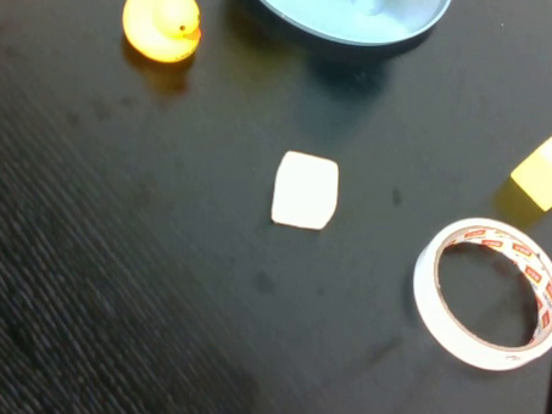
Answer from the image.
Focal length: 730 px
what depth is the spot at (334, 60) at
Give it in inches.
21.4 in
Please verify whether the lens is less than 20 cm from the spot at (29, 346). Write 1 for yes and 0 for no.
0
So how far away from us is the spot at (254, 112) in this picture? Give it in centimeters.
49.9 cm
